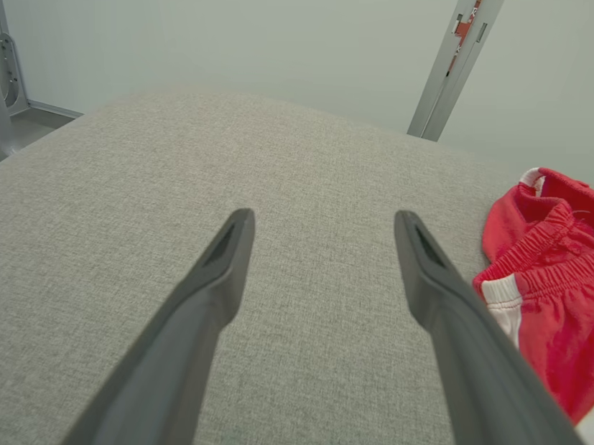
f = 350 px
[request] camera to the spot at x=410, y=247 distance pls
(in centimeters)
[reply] 9cm, roughly.
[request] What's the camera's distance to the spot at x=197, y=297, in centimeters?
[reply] Maybe 8cm.
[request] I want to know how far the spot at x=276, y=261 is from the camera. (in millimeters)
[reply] Close to 235mm.
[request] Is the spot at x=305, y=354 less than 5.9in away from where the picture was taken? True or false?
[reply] False
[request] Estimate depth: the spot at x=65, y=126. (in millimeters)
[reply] Roughly 358mm.
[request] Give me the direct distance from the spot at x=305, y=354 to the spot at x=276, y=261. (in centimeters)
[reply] Somewhere around 6cm.
